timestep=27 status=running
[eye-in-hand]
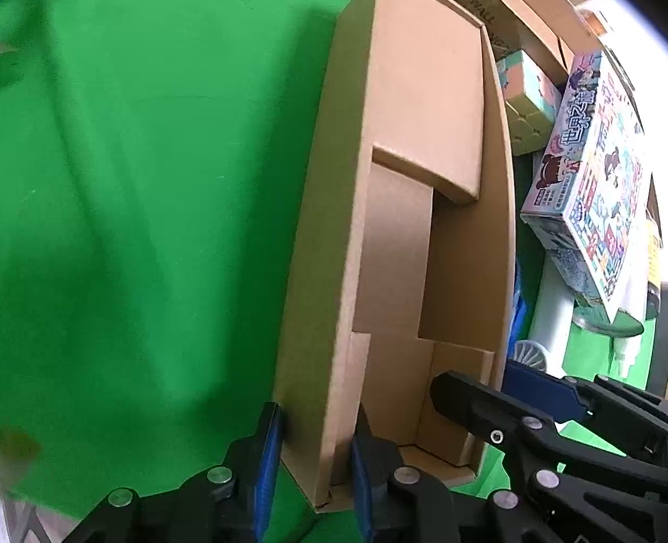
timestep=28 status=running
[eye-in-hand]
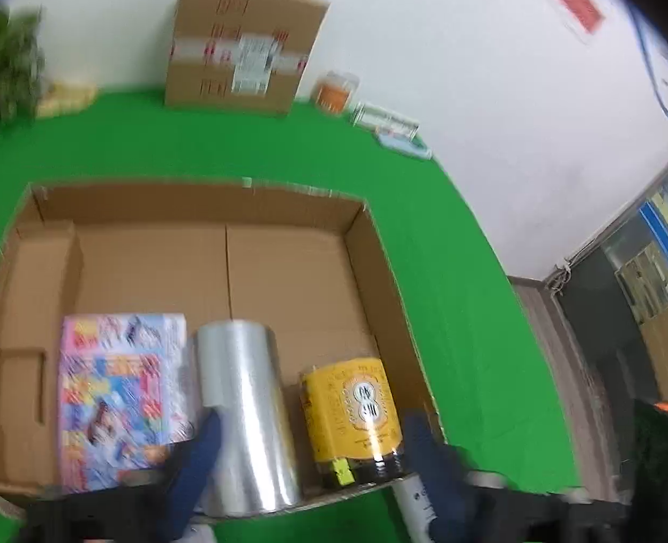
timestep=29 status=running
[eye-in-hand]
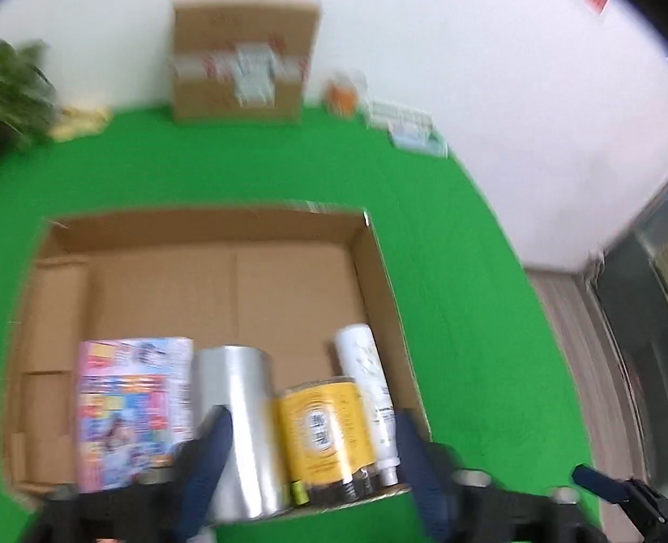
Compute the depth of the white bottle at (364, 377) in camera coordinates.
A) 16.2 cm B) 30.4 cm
B
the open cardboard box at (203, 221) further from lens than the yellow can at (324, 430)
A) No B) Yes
B
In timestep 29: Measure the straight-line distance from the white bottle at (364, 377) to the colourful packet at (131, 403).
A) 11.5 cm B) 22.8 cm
B
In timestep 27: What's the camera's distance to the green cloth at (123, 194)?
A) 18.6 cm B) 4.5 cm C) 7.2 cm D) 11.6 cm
D
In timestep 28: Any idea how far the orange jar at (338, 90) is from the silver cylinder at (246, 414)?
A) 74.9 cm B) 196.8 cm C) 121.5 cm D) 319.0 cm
A
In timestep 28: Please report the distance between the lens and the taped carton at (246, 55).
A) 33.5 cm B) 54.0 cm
B
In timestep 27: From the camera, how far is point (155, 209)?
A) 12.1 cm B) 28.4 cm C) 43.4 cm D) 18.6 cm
A
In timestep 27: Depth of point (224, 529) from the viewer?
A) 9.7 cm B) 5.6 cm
B
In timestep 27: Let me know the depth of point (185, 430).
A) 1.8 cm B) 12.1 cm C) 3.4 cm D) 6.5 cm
B
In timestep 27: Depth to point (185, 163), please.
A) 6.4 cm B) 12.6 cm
B
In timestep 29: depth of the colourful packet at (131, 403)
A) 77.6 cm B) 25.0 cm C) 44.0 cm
B
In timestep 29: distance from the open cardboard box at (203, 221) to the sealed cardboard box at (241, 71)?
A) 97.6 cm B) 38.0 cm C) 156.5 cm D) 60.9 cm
B
